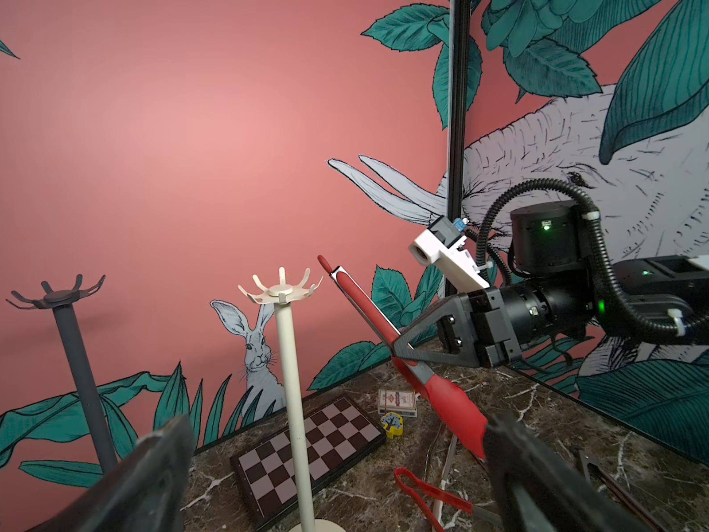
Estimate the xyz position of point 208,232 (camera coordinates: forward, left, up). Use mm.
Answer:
(590, 301, 64)

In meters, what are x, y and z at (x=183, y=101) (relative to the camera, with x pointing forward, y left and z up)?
(0.524, 0.318, 0.286)

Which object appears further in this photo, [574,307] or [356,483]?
[356,483]

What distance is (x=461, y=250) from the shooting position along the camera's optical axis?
13.16 inches

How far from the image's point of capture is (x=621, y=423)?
680 mm

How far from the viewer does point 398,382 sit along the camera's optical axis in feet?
2.67

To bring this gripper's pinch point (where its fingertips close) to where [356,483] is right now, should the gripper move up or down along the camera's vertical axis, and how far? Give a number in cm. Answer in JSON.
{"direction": "down", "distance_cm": 32.6}

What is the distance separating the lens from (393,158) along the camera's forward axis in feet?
2.73

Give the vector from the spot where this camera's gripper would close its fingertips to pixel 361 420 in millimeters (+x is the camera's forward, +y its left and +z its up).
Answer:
(563, -19, -265)

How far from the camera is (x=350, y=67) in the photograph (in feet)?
2.32

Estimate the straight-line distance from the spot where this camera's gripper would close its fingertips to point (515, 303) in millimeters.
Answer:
269

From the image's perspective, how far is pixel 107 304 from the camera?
1.674ft

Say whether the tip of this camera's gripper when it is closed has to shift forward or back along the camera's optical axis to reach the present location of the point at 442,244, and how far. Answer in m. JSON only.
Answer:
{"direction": "forward", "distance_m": 0.230}

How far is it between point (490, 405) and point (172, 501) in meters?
0.79

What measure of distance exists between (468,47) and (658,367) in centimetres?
84.5

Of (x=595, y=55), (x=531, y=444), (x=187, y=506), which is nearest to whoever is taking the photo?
(x=531, y=444)

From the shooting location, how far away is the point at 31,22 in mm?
394

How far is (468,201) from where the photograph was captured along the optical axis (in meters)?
0.95

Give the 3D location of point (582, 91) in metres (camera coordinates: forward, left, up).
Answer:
(0.660, -0.483, 0.347)

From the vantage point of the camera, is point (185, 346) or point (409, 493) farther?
point (185, 346)

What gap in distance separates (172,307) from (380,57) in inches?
28.93

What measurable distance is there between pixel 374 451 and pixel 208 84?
0.75m

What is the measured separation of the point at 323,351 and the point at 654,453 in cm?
69.2

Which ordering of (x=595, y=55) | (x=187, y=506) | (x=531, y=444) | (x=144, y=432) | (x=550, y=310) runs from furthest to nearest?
(x=595, y=55) → (x=144, y=432) → (x=187, y=506) → (x=550, y=310) → (x=531, y=444)

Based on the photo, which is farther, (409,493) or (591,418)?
(591,418)

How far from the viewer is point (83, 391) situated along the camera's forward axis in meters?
0.36

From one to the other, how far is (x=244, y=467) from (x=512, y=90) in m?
1.00
